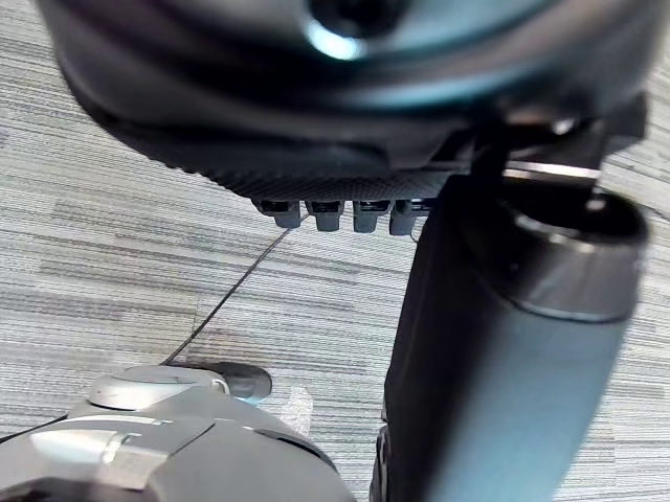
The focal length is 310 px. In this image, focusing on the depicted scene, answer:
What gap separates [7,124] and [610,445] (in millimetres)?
1483

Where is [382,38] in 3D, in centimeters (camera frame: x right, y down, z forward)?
(0.5, -3.1, 4.2)

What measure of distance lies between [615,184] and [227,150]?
3.841 ft

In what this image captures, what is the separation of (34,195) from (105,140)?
0.512ft

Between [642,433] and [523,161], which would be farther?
[642,433]

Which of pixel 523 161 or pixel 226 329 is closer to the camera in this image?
pixel 523 161

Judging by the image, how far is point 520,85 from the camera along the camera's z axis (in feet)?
0.145

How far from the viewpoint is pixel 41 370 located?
516mm

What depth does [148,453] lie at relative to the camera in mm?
111

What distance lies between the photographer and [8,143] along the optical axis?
55.2 centimetres

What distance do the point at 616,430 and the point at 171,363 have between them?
104.5cm

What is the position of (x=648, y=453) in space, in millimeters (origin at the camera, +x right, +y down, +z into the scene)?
(788, 487, 791)

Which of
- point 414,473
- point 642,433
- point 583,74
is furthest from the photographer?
point 642,433

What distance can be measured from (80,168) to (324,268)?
1.606 ft

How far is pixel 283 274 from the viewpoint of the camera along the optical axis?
0.625 meters

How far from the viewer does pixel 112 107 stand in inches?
2.03

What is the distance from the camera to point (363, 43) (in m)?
0.042

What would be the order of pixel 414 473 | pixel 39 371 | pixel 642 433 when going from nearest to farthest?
pixel 414 473 → pixel 39 371 → pixel 642 433

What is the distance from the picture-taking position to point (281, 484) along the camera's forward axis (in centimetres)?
10.6

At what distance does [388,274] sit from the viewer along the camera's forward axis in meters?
0.678

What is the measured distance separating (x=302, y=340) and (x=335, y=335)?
68mm

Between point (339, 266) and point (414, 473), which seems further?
point (339, 266)

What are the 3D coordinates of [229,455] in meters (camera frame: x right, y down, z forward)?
(-0.045, 0.071, 0.117)
